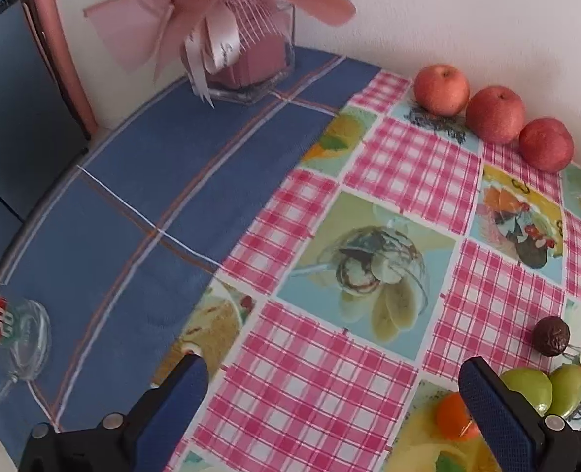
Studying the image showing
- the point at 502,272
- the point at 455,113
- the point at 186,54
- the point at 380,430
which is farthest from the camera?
the point at 455,113

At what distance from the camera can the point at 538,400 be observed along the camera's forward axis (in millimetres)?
134

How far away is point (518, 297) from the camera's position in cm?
20.5

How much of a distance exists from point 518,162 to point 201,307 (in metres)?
0.392

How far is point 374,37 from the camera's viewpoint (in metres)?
0.380

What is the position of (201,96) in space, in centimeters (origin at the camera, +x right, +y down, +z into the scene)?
(-11.1, -16.9, 32.7)

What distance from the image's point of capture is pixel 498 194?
261 mm

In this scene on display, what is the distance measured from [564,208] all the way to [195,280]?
417mm

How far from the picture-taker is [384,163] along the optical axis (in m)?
0.288

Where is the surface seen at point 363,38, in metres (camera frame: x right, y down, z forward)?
(0.101, -0.314, 0.391)

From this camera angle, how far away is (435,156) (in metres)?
0.290

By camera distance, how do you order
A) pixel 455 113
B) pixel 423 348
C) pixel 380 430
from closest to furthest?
pixel 380 430
pixel 423 348
pixel 455 113

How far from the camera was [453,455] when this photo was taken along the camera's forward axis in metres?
0.149

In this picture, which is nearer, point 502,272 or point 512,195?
point 502,272

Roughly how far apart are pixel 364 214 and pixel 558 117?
35.1 cm

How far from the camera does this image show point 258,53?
1.081 ft

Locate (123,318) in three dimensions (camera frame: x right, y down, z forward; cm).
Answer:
(-14.6, 6.5, 22.6)

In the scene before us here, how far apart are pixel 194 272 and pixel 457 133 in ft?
1.092

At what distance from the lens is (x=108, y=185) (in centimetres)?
31.1

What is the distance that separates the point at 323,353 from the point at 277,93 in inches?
12.76

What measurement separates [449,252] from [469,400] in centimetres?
17.7

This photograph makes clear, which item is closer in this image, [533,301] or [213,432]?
[213,432]

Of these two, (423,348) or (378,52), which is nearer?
(423,348)
